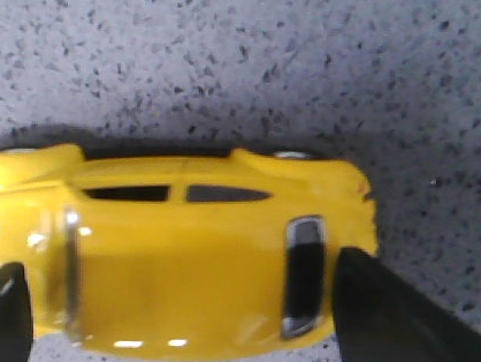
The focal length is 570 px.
fingertips to the yellow beetle	0.4 inches
